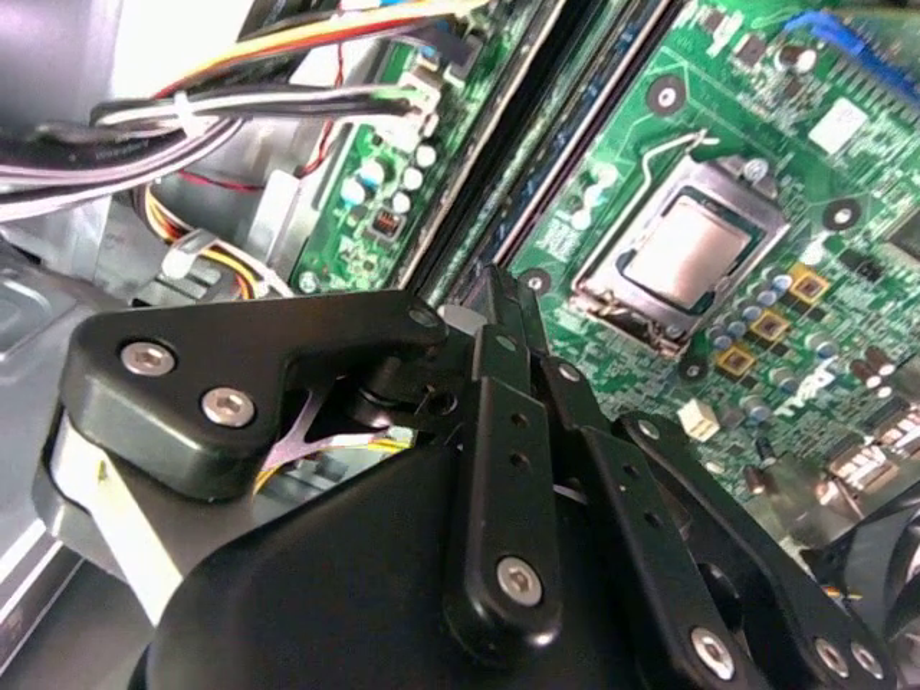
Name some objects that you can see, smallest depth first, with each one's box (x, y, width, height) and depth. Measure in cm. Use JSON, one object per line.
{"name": "bundle of wires", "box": [0, 0, 489, 223], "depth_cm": 13.9}
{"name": "green motherboard", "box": [510, 0, 410, 500], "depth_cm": 19.5}
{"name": "green motherboard", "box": [292, 0, 266, 293], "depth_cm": 19.5}
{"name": "bundle of wires", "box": [134, 185, 159, 114], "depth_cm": 20.3}

